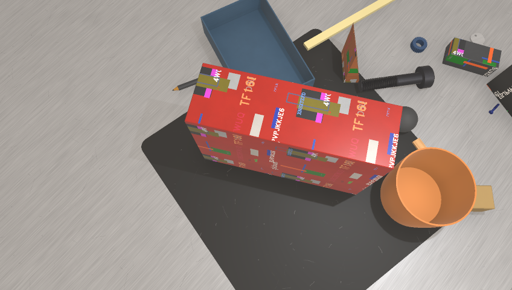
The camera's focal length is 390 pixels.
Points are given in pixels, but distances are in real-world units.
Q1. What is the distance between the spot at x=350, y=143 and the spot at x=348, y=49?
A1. 9.6 inches

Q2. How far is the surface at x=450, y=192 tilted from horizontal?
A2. 85 deg

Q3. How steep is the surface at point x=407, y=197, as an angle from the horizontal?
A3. 0 deg

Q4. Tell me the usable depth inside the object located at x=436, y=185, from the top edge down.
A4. 3.5 inches

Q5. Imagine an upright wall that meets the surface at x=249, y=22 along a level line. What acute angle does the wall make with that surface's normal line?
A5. 0 deg

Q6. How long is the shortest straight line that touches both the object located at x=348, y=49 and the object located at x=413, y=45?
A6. 3.8 inches

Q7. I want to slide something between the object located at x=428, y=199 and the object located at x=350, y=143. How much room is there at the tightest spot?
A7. 1.2 inches

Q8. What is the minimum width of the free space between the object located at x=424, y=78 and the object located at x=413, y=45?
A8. 1.5 inches

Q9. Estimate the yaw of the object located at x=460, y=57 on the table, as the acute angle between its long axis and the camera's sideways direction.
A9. 19 deg

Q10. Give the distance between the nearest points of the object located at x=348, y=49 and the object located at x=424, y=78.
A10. 0.2 inches

